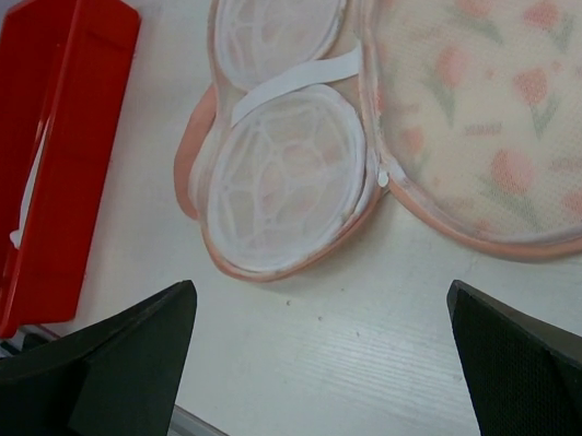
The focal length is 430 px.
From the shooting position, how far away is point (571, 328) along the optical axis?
205mm

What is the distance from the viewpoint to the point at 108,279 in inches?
20.01

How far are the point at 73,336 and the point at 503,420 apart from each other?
0.10 metres

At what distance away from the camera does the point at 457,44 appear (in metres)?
0.27

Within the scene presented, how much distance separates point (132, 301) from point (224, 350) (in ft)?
0.51

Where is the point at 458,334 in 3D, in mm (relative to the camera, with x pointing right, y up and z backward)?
(53, -37, -133)

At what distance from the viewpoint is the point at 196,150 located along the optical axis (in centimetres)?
43.8

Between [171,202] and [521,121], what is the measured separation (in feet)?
1.10

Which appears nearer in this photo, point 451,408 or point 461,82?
point 451,408

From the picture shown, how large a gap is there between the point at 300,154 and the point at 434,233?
0.423 feet

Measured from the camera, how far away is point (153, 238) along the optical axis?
18.13 inches

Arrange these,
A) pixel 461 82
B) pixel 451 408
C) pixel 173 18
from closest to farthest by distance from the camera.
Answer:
1. pixel 451 408
2. pixel 461 82
3. pixel 173 18

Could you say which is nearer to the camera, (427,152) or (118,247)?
(427,152)

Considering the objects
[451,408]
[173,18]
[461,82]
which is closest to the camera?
[451,408]

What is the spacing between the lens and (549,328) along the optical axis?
3.60 inches

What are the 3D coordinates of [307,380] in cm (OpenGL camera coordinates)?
(1.2, -11.6, -30.4)

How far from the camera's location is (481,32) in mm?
262

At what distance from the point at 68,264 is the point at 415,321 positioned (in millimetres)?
431

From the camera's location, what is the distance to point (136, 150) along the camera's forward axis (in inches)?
20.35

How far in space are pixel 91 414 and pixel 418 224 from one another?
8.74 inches

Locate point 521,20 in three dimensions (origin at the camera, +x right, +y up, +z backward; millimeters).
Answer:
(137, 118, -247)

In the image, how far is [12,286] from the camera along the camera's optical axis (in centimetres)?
47.6

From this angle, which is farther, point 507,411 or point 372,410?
point 372,410
